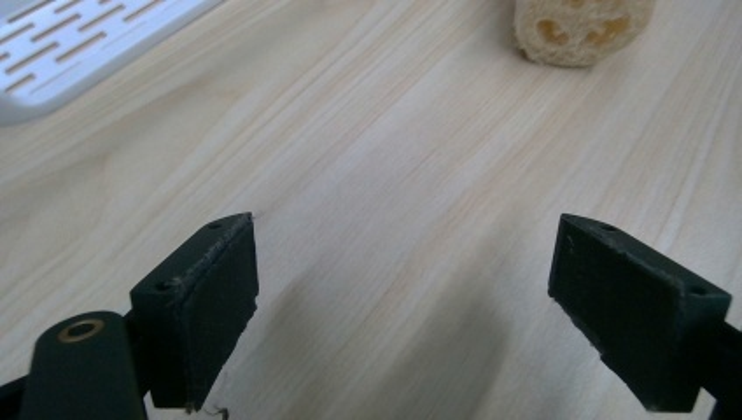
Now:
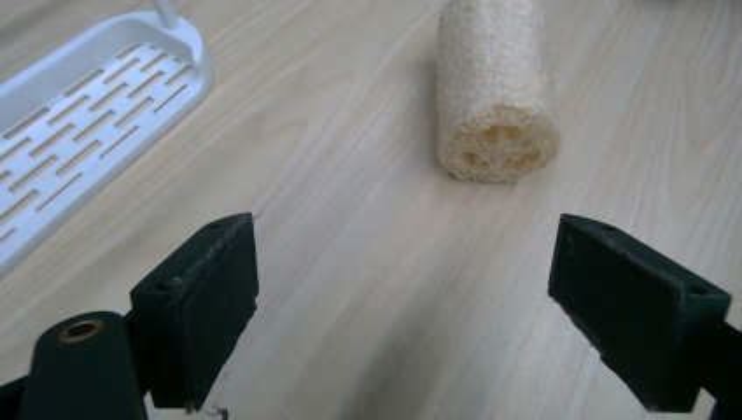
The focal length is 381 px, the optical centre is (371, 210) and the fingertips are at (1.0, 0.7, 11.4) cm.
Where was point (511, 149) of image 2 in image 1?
[598, 16]
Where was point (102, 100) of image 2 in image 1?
out of view
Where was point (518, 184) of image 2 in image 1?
[594, 71]
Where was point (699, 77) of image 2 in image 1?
out of view
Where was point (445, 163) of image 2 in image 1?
[520, 35]
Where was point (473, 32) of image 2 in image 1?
out of view
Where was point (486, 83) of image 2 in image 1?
out of view
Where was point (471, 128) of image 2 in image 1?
out of view
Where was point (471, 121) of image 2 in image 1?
out of view
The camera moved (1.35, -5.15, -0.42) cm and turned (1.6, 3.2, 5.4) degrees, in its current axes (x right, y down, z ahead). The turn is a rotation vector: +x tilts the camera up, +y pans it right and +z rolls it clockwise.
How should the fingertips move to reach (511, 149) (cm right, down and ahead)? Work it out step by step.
Match in image 1: (598, 16)
Lens distortion: small
With the camera's turn undone = (598, 16) rotated by (-1.6, -3.2, -5.4) degrees = (549, 16)
Disparity in y = 16 - 149 = -133 px
Pixels from centre = 16 - 210 = -194 px
Depth = (focal length · move down - pixels from centre · move ahead) / disparity = (381 · (-5.15) - (-194) · (-0.42)) / (-133) = (-1962.15 - 81.48) / (-133) = -2043.63 / (-133) = 15.4 cm
Right of the camera = (x - centre x) · depth / focal length = (511 - 371) · 15.4 / 381 = 5.7 cm
Down from the camera = (y - centre y) · depth / focal length = (149 - 210) · 15.4 / 381 = -2.5 cm
Offset = (right, down, depth) - fingertips = (5.7, -2.5, 15.4) - (1.0, 0.7, 11.4) = (4.7, -3.2, 4.0) cm
Between the fingers? no
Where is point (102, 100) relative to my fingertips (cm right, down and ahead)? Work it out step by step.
Match in image 1: out of view, so can't triangulate
Depth ≈ 18.7 cm
Right of the camera = (x - centre x) · depth / focal length = (102 - 371) · 18.7 / 381 = -13.2 cm
Down from the camera = (y - centre y) · depth / focal length = (100 - 210) · 18.7 / 381 = -5.4 cm
Offset = (right, down, depth) - fingertips = (-13.2, -5.4, 18.7) - (1.0, 0.7, 11.4) = (-14.2, -6.1, 7.3) cm
Between the fingers? no
